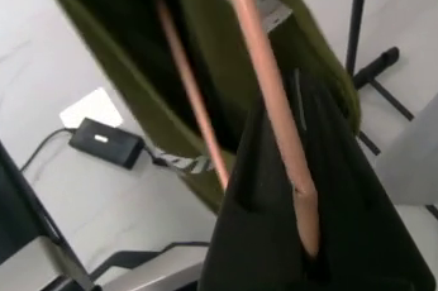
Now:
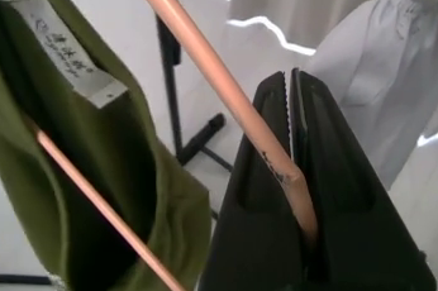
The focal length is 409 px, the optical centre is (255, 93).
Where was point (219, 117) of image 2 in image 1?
[394, 50]
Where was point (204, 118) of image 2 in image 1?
[378, 50]
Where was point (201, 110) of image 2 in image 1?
[379, 39]
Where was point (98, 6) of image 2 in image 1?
out of view
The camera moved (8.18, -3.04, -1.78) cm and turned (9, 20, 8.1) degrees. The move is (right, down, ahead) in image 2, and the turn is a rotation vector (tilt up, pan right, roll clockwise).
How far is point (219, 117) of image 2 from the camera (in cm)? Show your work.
Match in image 1: (394, 50)
Lens distortion: small
Corrected for the turn = (394, 50) rotated by (-9, -20, -8.1) degrees = (244, 107)
Disparity in x = 244 - 219 = 25 px
Pixels from centre = 244 - 255 = -11 px
Depth = (focal length · move right - pixels from centre · move ahead) / disparity = (409 · 8.18 - (-11) · (-1.78)) / 25 = (3345.62 - 19.58) / 25 = 3326.04 / 25 = 133.0 cm
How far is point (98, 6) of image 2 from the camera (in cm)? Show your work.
Match in image 1: out of view, so can't triangulate
Depth ≈ 160.6 cm
